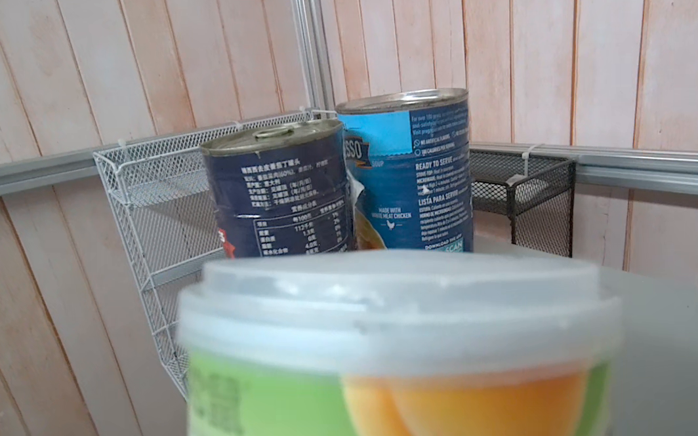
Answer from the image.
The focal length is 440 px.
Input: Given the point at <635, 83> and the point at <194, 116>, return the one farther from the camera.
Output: the point at <194, 116>
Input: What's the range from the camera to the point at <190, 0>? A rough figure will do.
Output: approximately 635 millimeters
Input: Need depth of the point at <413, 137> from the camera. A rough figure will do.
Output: approximately 245 millimeters
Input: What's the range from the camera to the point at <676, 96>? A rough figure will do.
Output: approximately 376 millimeters
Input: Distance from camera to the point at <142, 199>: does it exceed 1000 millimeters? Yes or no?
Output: no
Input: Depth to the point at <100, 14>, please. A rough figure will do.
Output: approximately 583 millimeters
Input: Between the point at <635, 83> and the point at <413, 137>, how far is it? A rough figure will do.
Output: approximately 295 millimeters
